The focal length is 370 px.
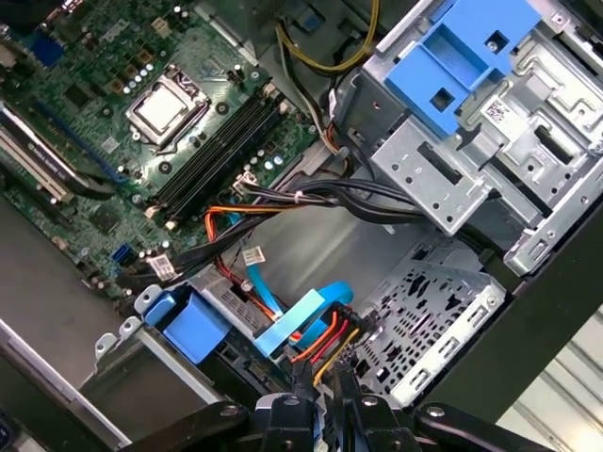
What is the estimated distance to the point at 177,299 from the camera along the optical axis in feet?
0.667

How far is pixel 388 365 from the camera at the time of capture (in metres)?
0.239

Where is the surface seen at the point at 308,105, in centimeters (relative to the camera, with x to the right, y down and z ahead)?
(0.6, -11.3, 33.8)

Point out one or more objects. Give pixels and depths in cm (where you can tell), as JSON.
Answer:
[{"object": "flat blue cable", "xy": [301, 321]}, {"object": "disk", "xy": [193, 325], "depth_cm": 19.9}]

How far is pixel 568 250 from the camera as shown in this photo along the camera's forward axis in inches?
7.39

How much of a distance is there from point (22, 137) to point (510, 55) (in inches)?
12.84

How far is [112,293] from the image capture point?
33.3 centimetres

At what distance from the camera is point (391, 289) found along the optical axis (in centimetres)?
35.0

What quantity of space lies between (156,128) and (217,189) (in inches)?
3.10

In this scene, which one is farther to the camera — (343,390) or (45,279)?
(45,279)

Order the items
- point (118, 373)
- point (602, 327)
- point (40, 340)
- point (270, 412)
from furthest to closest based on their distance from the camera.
point (602, 327), point (118, 373), point (40, 340), point (270, 412)

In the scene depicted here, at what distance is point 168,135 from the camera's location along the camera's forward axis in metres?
0.336

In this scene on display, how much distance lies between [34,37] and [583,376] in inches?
23.94

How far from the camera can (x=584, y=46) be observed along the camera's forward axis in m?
0.197

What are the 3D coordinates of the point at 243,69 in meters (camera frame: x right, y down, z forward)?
(-0.054, -0.149, 0.343)

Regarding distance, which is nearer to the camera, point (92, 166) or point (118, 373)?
point (118, 373)

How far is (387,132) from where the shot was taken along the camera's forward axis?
24.1cm

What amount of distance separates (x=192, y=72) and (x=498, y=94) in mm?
261
